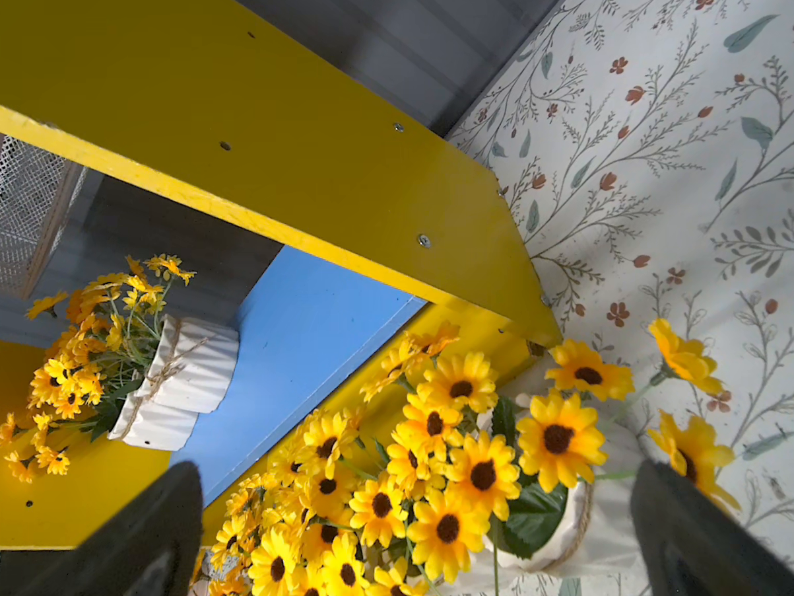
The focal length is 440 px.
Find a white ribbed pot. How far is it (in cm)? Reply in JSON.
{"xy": [183, 389], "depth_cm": 47.9}
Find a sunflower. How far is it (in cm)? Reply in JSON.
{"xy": [561, 439], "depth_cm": 18.5}
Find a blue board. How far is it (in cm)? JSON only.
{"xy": [319, 318], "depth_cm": 37.7}
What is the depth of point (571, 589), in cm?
28.5
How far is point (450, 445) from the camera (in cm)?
21.8
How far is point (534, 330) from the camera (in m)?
0.331
